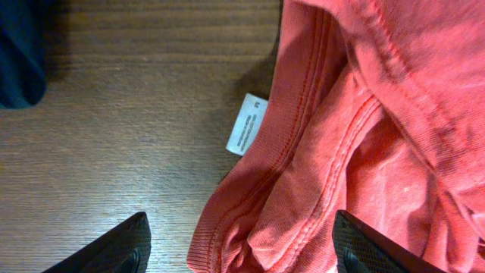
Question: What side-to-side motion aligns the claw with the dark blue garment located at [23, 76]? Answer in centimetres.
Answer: left 9.9

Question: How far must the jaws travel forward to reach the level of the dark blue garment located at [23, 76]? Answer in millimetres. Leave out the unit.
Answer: 40

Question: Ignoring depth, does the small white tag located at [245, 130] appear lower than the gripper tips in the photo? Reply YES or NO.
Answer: NO

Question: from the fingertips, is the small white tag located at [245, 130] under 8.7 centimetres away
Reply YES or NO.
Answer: YES

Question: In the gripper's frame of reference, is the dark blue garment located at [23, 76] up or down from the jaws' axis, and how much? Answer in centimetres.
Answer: up 4.8

